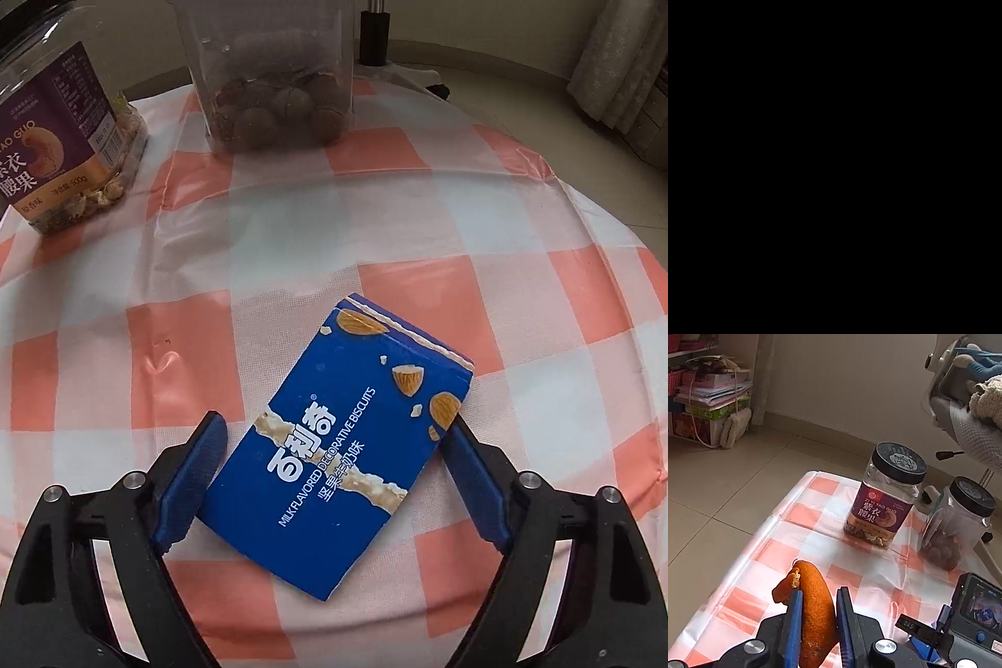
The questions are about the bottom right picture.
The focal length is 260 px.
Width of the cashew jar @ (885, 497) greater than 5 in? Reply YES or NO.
NO
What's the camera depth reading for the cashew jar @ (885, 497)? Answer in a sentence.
The cashew jar @ (885, 497) sits about 16.3 in away.
